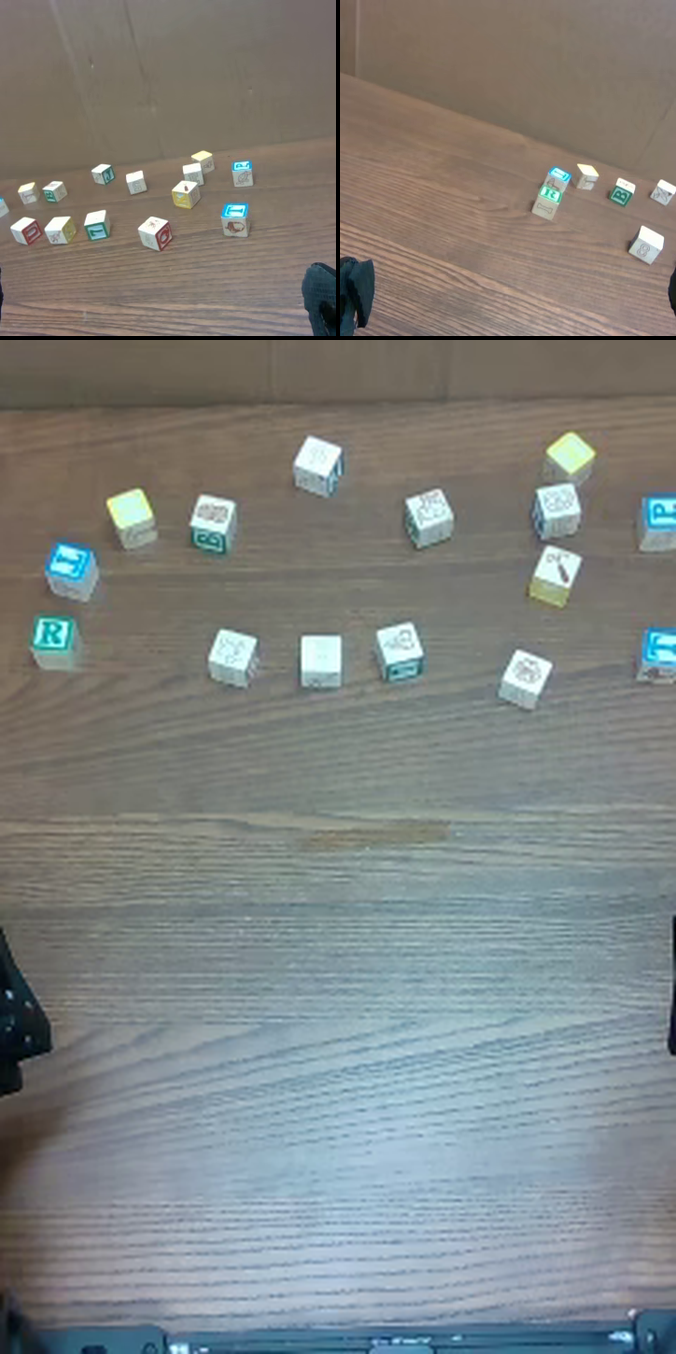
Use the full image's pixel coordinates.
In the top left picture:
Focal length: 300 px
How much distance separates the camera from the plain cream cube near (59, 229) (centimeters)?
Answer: 44.0 centimeters.
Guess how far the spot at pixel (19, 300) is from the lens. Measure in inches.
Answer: 14.4 inches.
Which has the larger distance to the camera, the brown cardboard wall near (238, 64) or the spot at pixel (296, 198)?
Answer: The brown cardboard wall near (238, 64).
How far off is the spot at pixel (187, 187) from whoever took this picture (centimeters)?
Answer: 46.6 centimeters.
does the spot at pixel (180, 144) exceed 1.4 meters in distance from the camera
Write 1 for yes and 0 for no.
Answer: 0
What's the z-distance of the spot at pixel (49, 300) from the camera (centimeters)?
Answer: 35.6 centimeters.
